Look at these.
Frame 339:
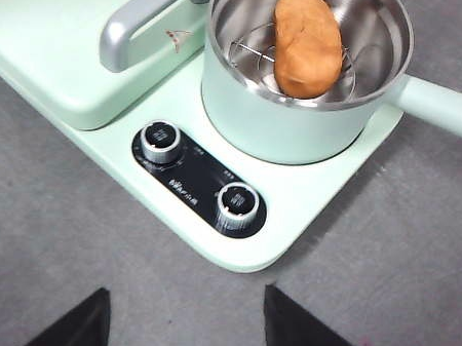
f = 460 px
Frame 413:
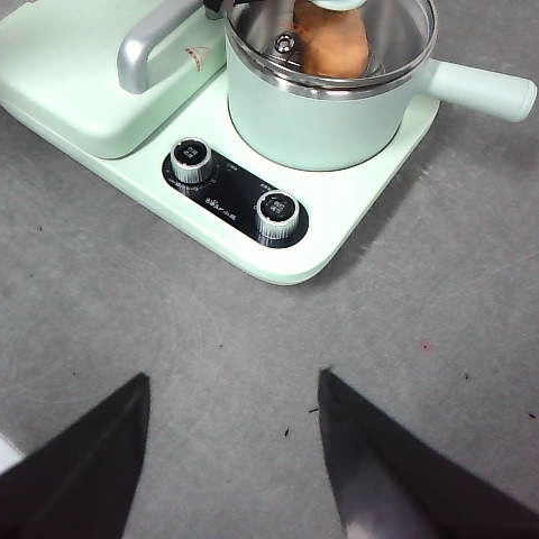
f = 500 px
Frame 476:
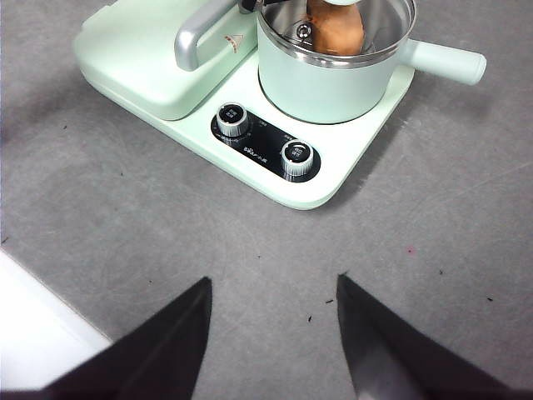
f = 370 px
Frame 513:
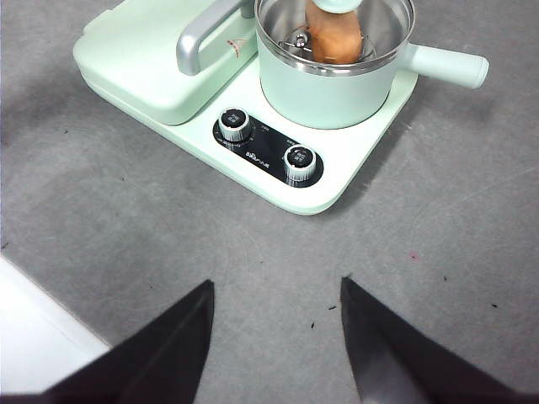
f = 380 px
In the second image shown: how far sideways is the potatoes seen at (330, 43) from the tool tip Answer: For the potatoes seen at (330, 43): 7.1 centimetres right.
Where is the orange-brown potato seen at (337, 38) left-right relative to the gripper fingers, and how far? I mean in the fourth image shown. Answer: Something like 5.9 centimetres right.
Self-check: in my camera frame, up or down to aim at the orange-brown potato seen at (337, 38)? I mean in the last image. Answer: Move the hand up.
